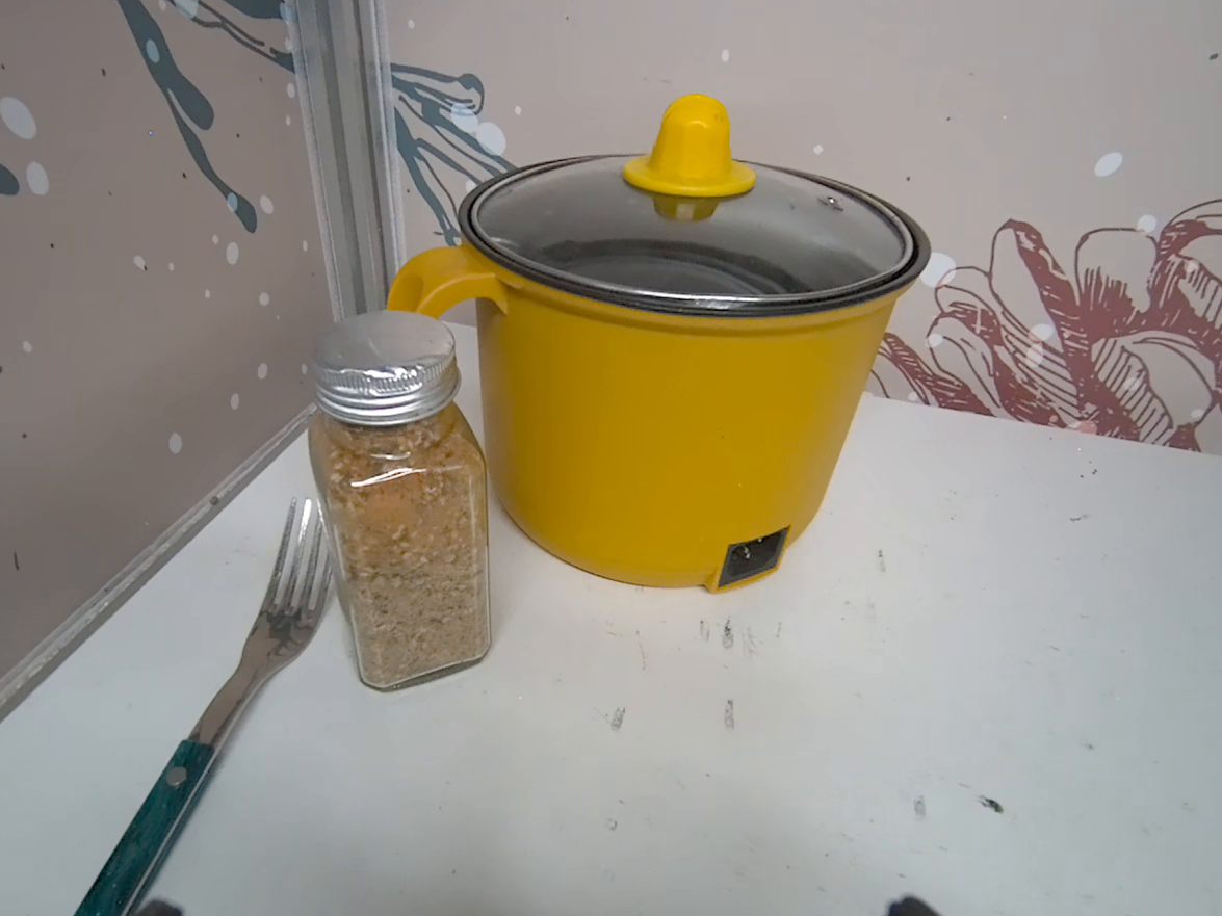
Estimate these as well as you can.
- If you push the spice jar toward the centre of the photo, on which side of it are you, left or right?
- Left.
- Is the spice jar's pixel x-coordinate less than half the image width?
- Yes.
